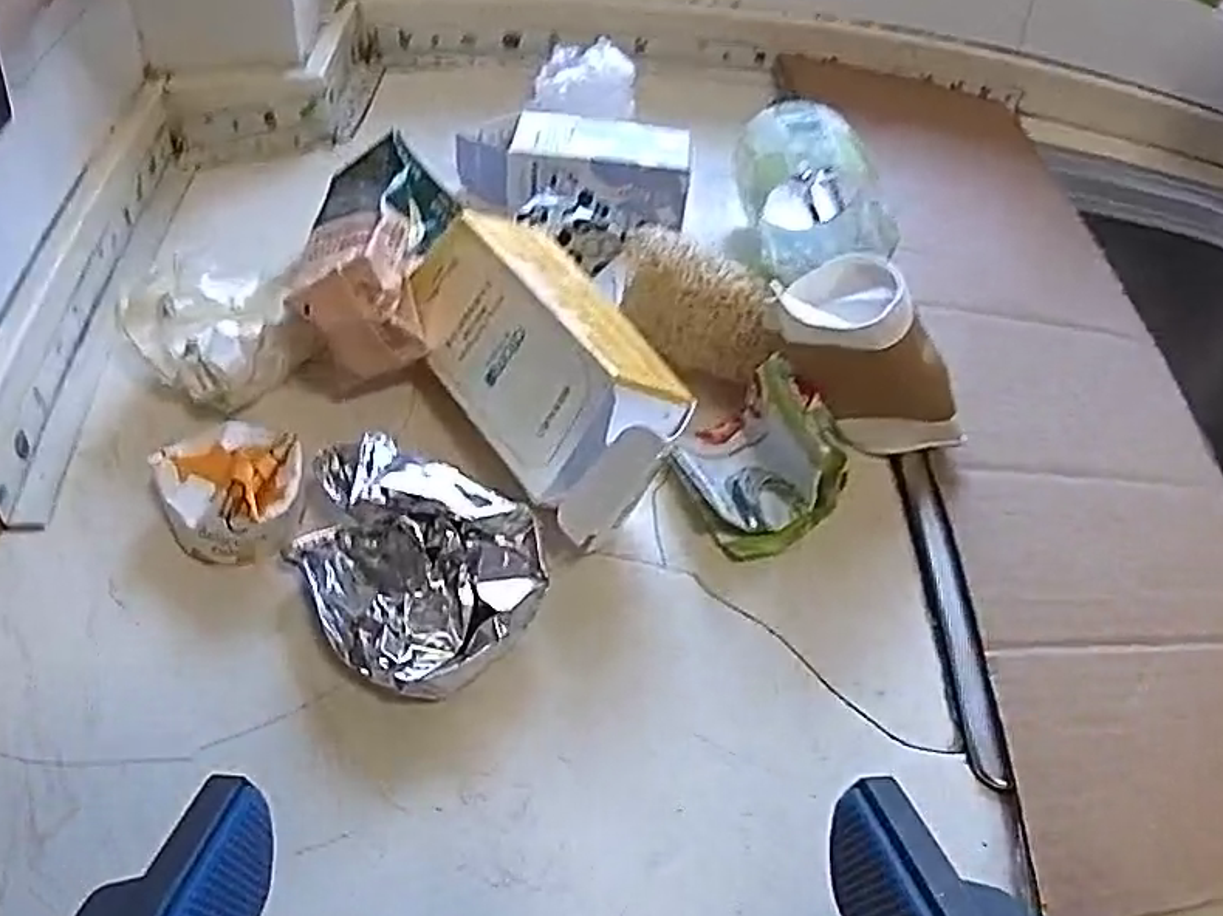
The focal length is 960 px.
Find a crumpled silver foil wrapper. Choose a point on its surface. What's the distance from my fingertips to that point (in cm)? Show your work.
Where the fingertips would meet: pixel (536, 794), depth ≈ 13.1 cm
Crumpled silver foil wrapper: pixel (417, 579), depth ≈ 28.5 cm
Ahead = object depth − fingertip depth = 28.5 − 13.1 = 15.4 cm
Right of the fingertips ≈ -3.6 cm
Down from the fingertips ≈ -2.5 cm
Straight-line distance = √(ahead² + right² + down²) = √(15.4² + (-3.6)² + (-2.5)²) = 16.0 cm
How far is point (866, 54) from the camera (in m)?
0.529
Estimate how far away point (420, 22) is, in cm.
51.7
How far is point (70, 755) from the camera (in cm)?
27.4
